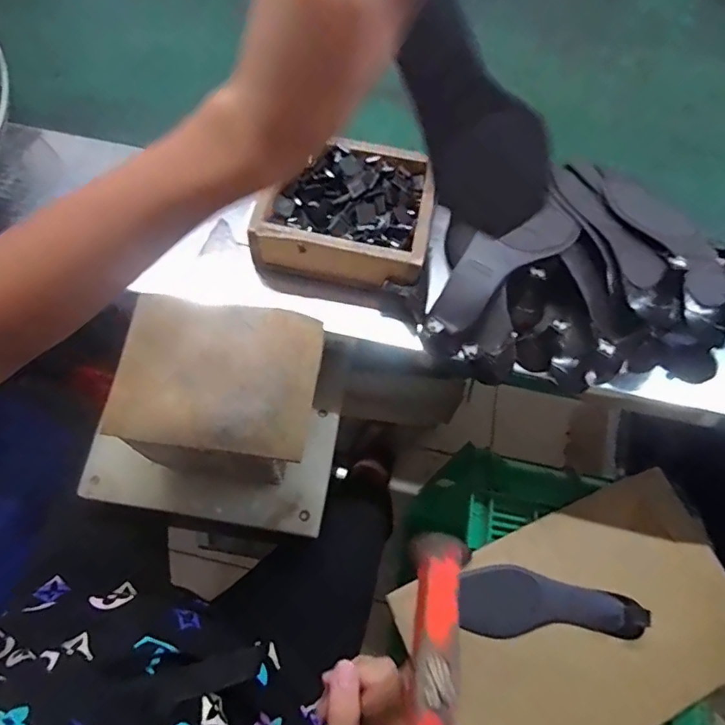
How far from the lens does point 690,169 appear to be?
28.59 inches

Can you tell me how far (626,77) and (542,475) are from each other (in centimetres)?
58.3

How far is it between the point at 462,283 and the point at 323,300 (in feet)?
0.50

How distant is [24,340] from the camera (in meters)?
0.32

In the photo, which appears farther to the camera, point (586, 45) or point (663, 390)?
point (586, 45)

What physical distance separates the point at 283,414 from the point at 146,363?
0.14m

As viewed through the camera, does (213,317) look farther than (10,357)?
Yes

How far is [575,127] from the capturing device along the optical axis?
73.8 cm

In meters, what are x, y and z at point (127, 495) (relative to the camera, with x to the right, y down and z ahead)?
(-0.276, 0.155, 0.577)

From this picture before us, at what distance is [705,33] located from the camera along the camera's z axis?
80.0 centimetres

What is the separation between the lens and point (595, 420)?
4.319ft

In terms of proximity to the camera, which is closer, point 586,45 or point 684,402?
point 684,402

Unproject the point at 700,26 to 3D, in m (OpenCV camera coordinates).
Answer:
(0.500, -0.499, 0.807)

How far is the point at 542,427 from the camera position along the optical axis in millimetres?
1392

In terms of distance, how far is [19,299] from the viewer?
0.991 ft

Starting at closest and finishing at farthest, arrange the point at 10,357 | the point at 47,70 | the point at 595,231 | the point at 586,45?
the point at 10,357, the point at 595,231, the point at 586,45, the point at 47,70

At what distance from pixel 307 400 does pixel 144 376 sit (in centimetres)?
15.2

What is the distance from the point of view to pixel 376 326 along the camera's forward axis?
1.855ft

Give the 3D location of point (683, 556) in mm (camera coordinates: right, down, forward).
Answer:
(404, 245, 662)

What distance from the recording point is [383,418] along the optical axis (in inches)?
43.42

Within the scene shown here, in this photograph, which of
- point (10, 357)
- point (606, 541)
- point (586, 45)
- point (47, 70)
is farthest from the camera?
point (47, 70)

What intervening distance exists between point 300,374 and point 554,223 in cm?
30.6

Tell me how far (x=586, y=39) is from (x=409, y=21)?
0.66 metres
